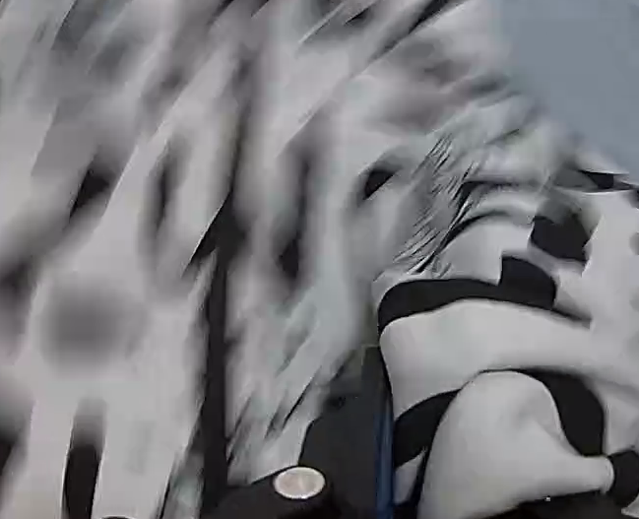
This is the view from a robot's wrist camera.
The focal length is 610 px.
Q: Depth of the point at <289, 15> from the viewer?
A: 0.298 metres
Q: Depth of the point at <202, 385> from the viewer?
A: 0.185 metres
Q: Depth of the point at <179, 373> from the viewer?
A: 0.185 metres
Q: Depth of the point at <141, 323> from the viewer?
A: 0.194 metres
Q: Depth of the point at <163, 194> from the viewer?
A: 0.227 metres
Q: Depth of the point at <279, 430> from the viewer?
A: 0.180 metres
